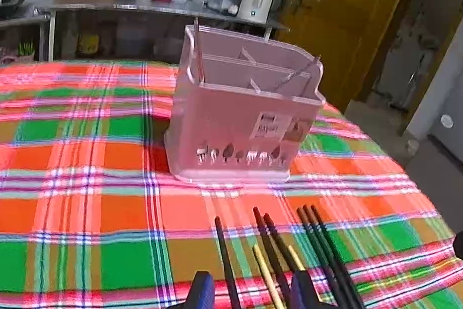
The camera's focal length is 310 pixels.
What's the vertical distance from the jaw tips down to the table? 10 cm
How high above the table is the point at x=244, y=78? 10 cm
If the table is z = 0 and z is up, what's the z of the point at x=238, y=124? 6 cm
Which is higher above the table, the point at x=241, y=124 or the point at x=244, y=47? The point at x=244, y=47
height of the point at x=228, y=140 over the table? 4 cm
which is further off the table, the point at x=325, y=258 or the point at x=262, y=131 The point at x=262, y=131
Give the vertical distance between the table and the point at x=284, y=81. 10 cm
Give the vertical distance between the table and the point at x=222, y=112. 8 cm
